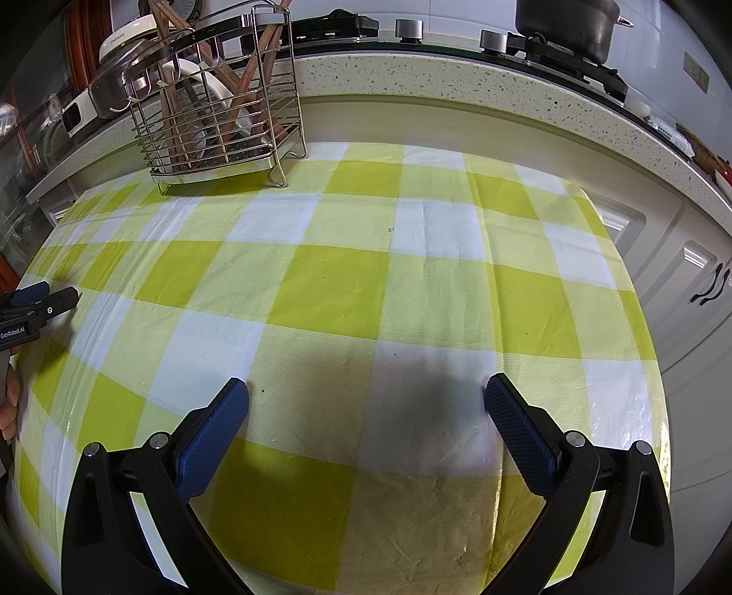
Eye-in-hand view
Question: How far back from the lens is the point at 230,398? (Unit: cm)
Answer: Approximately 9.4 cm

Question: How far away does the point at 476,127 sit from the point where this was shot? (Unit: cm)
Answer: Approximately 21.1 cm

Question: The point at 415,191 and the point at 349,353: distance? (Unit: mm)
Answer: Approximately 136 mm

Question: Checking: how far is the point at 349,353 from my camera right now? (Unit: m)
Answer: Approximately 0.124 m

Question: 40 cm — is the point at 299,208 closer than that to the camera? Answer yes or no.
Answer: Yes

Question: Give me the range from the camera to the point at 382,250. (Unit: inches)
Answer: Approximately 6.3 in

